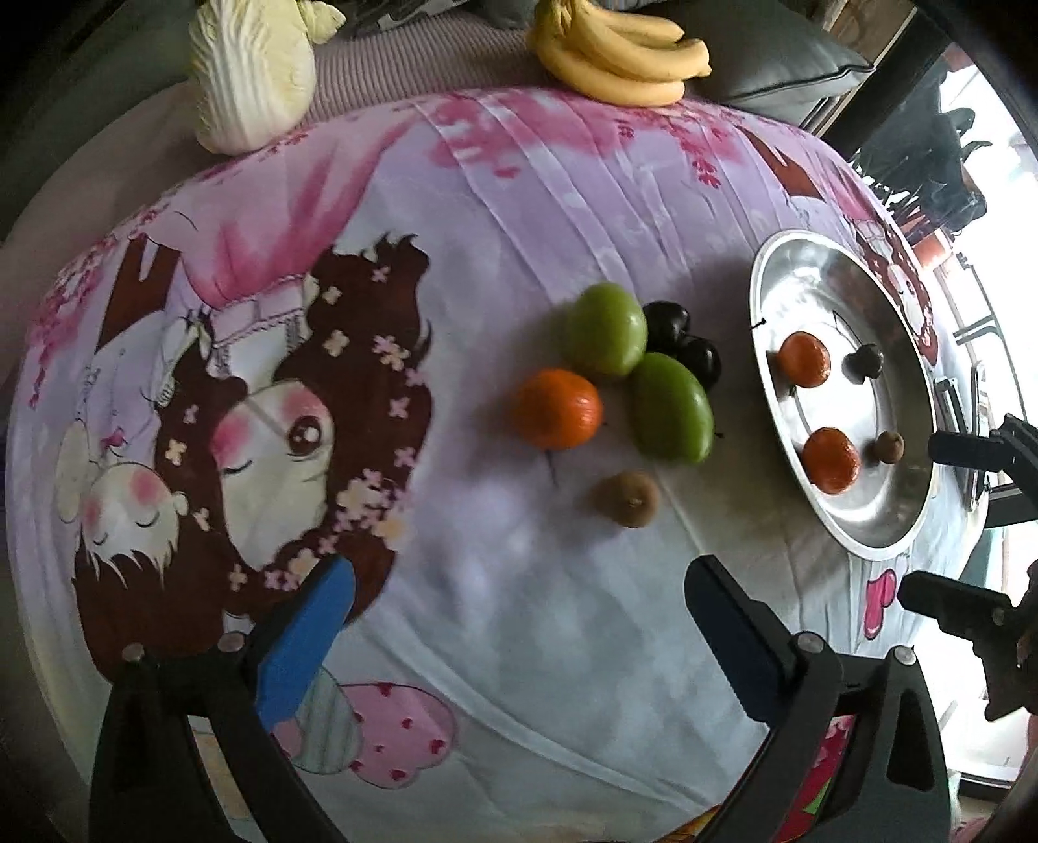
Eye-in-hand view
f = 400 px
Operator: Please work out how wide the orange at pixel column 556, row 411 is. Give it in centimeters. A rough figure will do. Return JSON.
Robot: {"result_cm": 4}
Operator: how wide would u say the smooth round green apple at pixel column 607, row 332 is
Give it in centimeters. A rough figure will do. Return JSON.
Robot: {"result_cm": 4}
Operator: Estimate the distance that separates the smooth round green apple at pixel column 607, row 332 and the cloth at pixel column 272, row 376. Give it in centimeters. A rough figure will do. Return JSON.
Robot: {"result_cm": 17}
